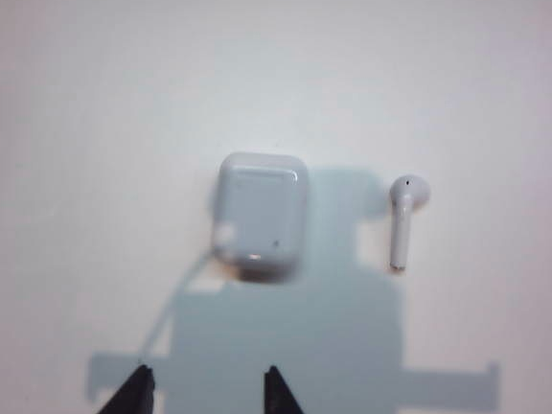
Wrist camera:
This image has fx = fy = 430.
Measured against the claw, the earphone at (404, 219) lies right.
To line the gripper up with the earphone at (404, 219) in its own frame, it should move 8.0 cm to the right and 2.9 cm down.
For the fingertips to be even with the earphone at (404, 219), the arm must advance 11.5 cm.
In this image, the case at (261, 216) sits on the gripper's right.
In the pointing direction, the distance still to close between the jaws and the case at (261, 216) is 11.1 cm.
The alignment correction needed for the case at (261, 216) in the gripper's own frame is 1.1 cm to the right and 2.5 cm down.
